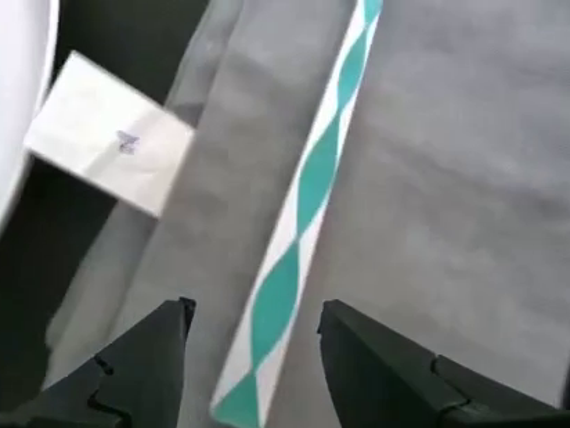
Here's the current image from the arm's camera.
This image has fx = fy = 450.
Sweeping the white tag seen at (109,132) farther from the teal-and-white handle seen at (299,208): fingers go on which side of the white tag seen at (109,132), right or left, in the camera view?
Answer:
Right.
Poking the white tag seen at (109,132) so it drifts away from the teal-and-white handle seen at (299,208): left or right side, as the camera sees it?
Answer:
Right.
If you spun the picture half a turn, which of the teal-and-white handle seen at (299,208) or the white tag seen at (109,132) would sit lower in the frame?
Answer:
The white tag.
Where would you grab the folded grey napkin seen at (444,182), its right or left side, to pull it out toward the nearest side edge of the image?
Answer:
Right.
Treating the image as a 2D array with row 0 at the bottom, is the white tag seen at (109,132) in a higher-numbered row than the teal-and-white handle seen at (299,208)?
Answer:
Yes.
